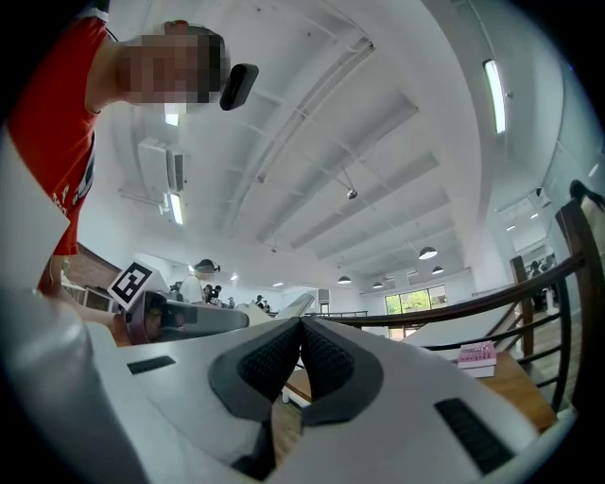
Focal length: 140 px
If I'm looking through this camera, how far away is the surface at column 323, row 228? Answer in m. 4.81
Of the surface at column 240, row 222 and the surface at column 240, row 258, which is a longer way from the camera? surface at column 240, row 258
At what distance from the camera does the surface at column 286, row 268 appear? Answer in m. 5.76
what depth is the surface at column 416, row 210 at
Answer in m. 3.77
does the surface at column 250, row 180 sit further than 1.5 m away from the lens Yes
